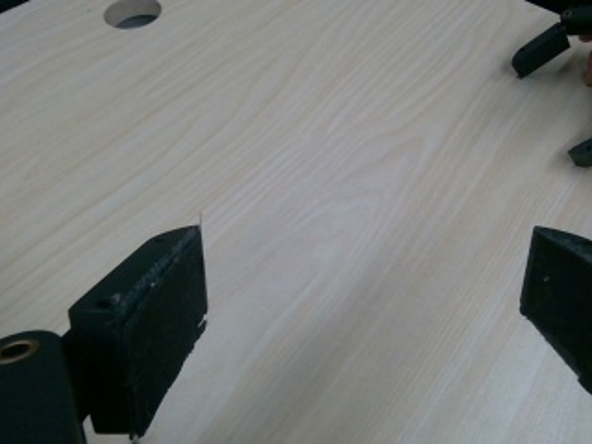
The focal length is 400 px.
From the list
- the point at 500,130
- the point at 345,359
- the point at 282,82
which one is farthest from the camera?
the point at 282,82

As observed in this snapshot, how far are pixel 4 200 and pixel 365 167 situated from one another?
23.2 centimetres

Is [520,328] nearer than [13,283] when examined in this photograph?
Yes

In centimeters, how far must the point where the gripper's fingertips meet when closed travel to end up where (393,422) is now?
12.3

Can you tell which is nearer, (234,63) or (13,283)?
(13,283)

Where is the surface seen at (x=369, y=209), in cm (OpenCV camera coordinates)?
(4.7, -0.8, 25.2)

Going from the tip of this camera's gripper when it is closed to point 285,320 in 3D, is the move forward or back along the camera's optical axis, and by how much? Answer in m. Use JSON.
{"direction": "forward", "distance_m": 0.107}

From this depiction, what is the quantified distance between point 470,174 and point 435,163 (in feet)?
0.080

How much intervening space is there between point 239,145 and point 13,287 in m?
0.157

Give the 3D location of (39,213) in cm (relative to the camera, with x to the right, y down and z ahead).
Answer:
(-15.9, -0.5, 26.3)

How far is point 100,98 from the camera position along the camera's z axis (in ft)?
1.028

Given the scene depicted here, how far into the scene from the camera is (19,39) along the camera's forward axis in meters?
0.352

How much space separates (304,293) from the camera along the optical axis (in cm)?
22.7

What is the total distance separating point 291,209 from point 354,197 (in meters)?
0.041

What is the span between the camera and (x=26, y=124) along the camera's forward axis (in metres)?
0.302

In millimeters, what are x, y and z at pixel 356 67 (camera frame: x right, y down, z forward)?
(49, -125, 322)

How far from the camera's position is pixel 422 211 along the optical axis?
250 mm

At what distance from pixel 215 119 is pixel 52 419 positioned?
268 millimetres

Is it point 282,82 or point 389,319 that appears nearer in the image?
point 389,319

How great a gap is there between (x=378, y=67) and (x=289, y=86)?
2.95 inches

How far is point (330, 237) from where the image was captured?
24.4 cm

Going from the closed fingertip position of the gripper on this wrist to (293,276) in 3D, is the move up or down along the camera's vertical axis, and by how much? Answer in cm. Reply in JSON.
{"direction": "down", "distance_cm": 2.4}

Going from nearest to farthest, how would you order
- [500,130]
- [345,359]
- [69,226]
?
1. [345,359]
2. [69,226]
3. [500,130]

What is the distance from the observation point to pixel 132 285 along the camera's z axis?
71 mm

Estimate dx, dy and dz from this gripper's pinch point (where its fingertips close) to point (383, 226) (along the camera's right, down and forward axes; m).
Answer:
(0.036, -0.005, 0.133)

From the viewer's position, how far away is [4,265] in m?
0.246

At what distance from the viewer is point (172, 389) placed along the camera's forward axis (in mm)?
205
